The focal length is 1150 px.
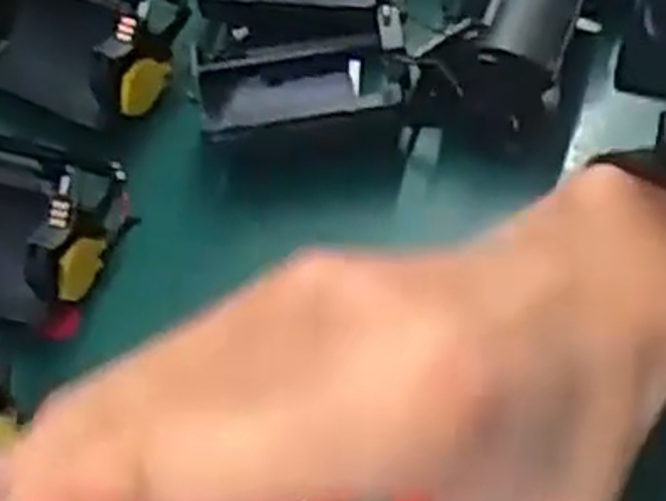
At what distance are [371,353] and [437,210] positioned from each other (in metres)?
0.20

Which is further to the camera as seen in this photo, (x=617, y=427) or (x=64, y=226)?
(x=64, y=226)

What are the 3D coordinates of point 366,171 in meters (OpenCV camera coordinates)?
(0.012, -0.027, 0.400)

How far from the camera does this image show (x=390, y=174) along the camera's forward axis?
0.40 meters

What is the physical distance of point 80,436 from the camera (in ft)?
0.77

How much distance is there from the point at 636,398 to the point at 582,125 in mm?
163

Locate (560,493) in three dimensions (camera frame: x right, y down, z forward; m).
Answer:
(0.047, 0.050, 0.232)

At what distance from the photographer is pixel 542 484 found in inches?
9.01

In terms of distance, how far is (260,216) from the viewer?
40.1 centimetres

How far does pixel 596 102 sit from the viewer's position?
1.295 ft

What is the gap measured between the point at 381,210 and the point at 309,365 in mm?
204

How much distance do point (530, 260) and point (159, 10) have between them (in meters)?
0.22

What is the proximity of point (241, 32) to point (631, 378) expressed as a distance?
0.23 meters

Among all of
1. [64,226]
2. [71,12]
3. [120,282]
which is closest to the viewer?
[64,226]

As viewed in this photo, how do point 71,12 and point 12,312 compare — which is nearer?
point 12,312

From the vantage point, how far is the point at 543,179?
0.40 meters

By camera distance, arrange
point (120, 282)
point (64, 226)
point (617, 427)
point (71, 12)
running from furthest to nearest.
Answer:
point (71, 12)
point (120, 282)
point (64, 226)
point (617, 427)

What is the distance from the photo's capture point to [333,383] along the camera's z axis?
0.20m

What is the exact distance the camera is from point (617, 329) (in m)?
0.24

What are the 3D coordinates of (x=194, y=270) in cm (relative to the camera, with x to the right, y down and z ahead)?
(-4.6, 0.7, 39.5)

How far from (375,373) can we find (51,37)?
0.874ft

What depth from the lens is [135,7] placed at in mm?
421

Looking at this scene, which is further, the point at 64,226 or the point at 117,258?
the point at 117,258
